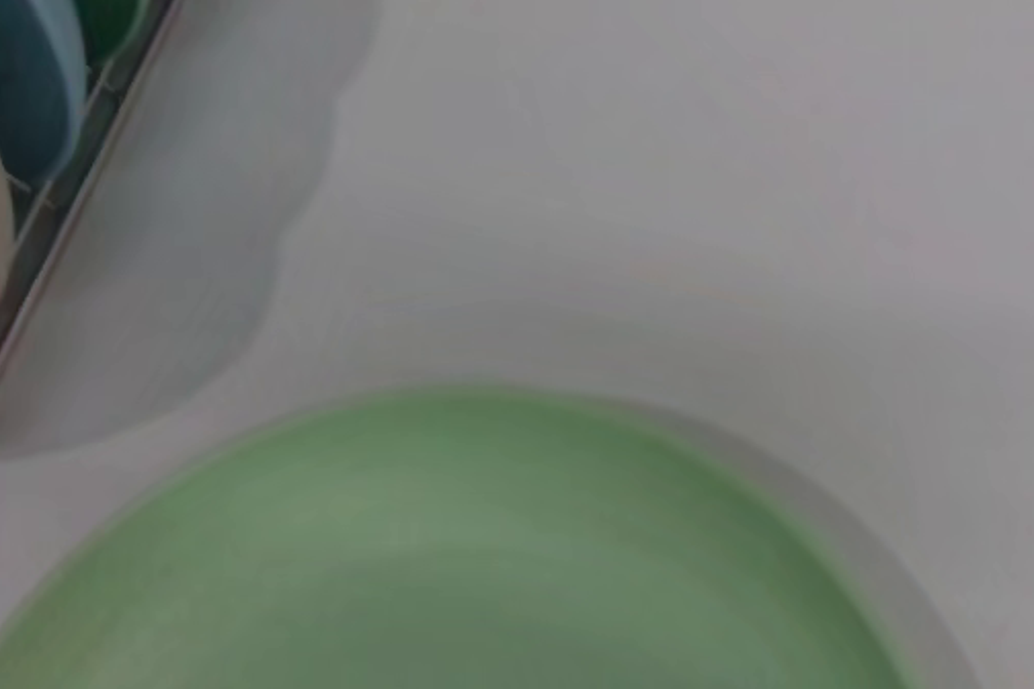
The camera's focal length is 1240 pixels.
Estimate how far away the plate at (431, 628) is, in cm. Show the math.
Physical size ≈ 17.3 cm
Edges: (9, 629), (875, 629)
Apparent size = 875 − 9 = 866 px
Distance = focal length × physical size ÷ apparent size = 1240 × 17.3 ÷ 866 = 24.8 cm
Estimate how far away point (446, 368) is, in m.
0.280
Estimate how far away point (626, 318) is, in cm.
27.7
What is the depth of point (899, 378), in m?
0.262
